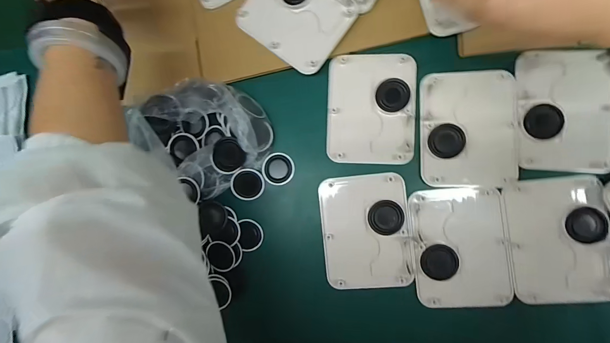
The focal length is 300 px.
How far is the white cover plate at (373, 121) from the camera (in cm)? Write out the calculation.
Edge pixels: (371, 54), (371, 164)
Real span ≈ 12.6 cm
Apparent span = 164 - 54 = 110 px
Distance from the camera = focal length · real span / apparent span = 300 · 12.6 / 110 = 34.4 cm
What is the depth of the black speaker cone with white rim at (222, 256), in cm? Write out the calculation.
Edge pixels: (221, 241), (221, 272)
Real span ≈ 3.7 cm
Apparent span = 272 - 241 = 31 px
Distance from the camera = focal length · real span / apparent span = 300 · 3.7 / 31 = 35.8 cm
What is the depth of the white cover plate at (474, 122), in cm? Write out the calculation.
Edge pixels: (468, 71), (468, 187)
Real span ≈ 12.6 cm
Apparent span = 187 - 71 = 116 px
Distance from the camera = focal length · real span / apparent span = 300 · 12.6 / 116 = 32.6 cm
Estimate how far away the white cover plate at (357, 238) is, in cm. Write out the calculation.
Edge pixels: (360, 175), (371, 288)
Real span ≈ 12.9 cm
Apparent span = √((371 - 360)² + (288 - 175)²) = 114 px
Distance from the camera = focal length · real span / apparent span = 300 · 12.9 / 114 = 33.9 cm
